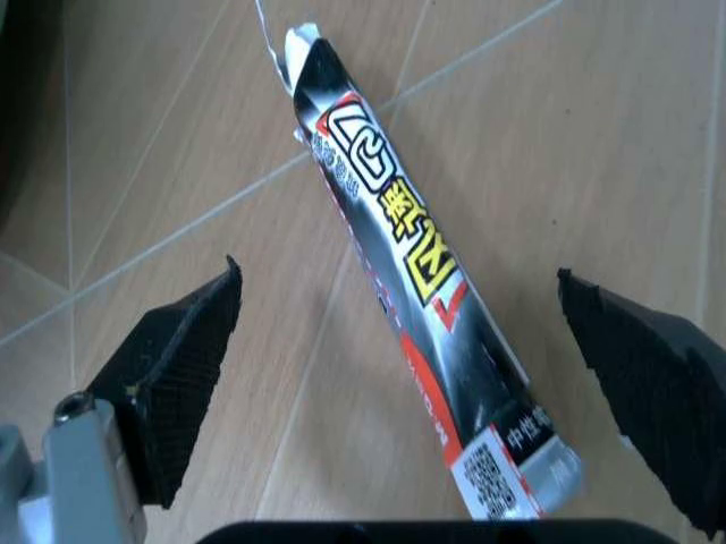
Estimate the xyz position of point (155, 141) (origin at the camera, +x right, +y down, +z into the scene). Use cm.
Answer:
(-12.9, -6.4, 23.1)

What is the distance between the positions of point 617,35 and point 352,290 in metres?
0.172

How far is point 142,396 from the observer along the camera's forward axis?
0.224 feet

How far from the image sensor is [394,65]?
21.3cm

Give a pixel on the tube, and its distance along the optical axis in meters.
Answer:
[425, 290], 0.136 meters

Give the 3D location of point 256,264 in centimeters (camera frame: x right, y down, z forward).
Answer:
(-5.3, -0.4, 19.1)

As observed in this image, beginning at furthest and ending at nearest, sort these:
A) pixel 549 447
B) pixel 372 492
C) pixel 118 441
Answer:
pixel 372 492, pixel 549 447, pixel 118 441

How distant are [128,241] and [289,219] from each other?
0.099 m

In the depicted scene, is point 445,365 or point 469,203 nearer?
point 445,365

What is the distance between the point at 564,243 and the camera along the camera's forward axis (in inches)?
6.40

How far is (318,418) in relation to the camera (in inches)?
6.37

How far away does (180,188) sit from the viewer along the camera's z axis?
216 millimetres

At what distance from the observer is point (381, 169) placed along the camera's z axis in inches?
6.06

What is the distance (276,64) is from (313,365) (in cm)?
13.8

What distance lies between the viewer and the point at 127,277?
0.204 m

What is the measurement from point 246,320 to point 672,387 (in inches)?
6.36

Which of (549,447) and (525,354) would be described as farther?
(525,354)

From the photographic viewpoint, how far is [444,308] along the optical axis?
132 mm
